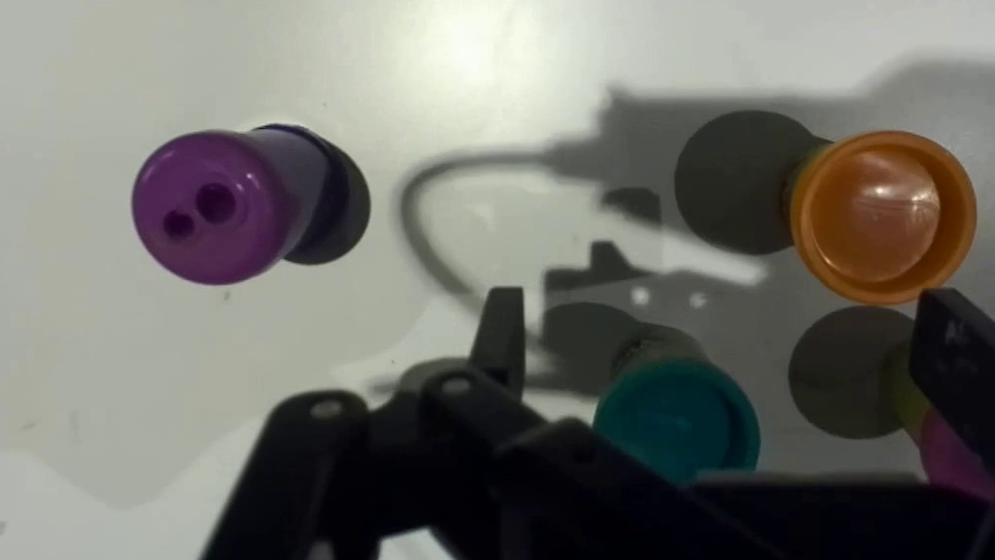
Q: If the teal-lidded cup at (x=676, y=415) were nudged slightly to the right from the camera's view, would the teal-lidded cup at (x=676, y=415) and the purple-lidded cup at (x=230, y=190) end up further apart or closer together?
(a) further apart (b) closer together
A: (a)
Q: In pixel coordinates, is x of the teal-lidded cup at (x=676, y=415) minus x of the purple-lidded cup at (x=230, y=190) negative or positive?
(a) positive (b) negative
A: (a)
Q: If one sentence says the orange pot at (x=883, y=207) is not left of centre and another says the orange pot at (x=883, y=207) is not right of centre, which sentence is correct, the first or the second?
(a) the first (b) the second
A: (a)
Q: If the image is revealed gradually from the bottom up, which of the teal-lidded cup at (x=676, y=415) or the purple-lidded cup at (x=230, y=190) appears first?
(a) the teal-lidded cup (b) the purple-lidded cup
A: (a)
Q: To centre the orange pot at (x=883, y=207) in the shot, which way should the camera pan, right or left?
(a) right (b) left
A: (a)
